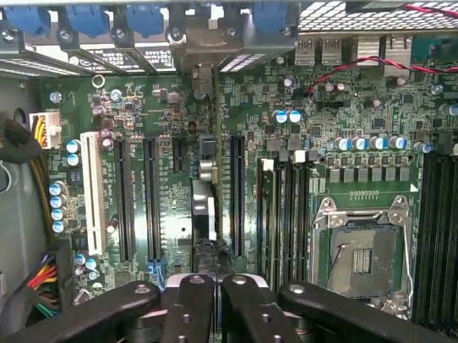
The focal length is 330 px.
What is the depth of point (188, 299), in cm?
9.5
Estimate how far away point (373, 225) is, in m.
0.247
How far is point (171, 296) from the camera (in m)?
0.101
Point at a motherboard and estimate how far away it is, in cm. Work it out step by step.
Location: (260, 176)
Endpoints: (48, 165), (423, 194)
Span in the image = sqrt((423 - 48)^2 + (194 - 165)^2) = 376 px
True span ≈ 27.6 cm
Depth = focal length * true span / span in the image = 330 * 27.6 / 376 = 24.2 cm
